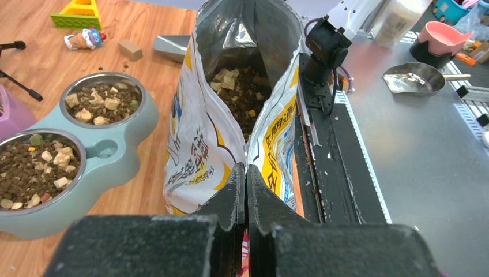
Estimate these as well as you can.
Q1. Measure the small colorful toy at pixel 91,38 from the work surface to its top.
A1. It stands 3.9 cm high.

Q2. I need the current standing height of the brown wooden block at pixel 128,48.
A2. I'd say 2.5 cm.

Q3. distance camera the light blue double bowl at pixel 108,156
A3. 38.3 cm, roughly.

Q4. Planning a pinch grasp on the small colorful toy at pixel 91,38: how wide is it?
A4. 3.9 cm wide.

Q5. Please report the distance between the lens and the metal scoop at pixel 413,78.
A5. Depth: 71.9 cm.

